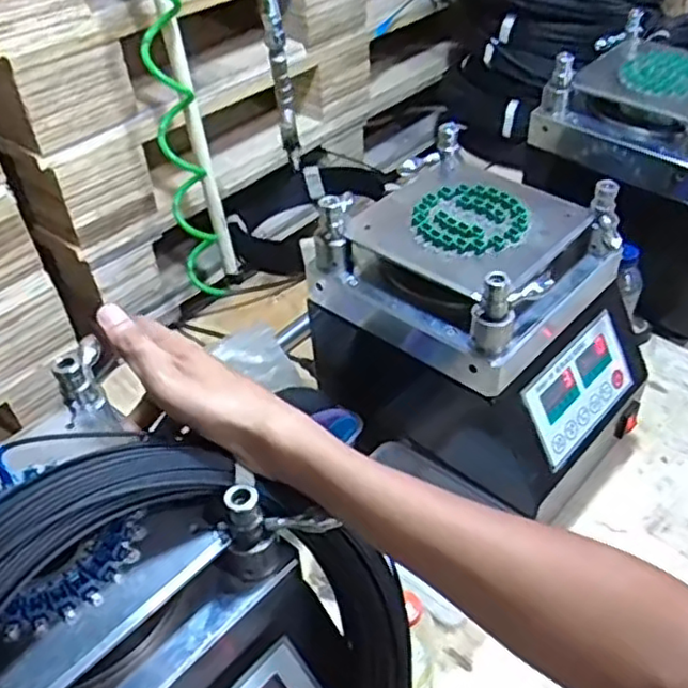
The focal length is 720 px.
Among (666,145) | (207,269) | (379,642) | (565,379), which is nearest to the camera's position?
(379,642)

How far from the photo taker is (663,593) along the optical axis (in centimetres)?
35.8

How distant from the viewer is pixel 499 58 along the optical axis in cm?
120.7

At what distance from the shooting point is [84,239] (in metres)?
0.961

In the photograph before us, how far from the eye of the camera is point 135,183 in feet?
3.255

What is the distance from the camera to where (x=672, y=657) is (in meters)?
0.340

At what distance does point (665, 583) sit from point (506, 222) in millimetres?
373

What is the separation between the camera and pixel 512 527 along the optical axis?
15.04 inches

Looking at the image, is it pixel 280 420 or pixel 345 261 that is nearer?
pixel 280 420

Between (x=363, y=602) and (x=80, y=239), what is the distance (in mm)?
671

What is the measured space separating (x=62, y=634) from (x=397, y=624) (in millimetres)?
210

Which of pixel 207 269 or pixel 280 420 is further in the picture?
pixel 207 269

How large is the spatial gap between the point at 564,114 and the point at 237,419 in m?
0.672

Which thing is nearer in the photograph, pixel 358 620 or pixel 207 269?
pixel 358 620

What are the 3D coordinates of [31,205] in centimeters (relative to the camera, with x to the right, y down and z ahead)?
(-41.0, -17.9, 99.5)

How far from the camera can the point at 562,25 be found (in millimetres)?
1166

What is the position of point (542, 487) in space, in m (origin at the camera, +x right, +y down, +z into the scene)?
(0.184, 0.134, 0.647)

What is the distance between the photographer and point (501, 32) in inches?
46.68

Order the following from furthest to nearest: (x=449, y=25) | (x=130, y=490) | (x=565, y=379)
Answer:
1. (x=449, y=25)
2. (x=565, y=379)
3. (x=130, y=490)

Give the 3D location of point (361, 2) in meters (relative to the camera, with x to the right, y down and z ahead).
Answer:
(0.031, -0.545, 1.205)

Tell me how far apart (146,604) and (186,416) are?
0.107m

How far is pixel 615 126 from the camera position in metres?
0.865

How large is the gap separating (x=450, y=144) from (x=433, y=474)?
33.5 cm
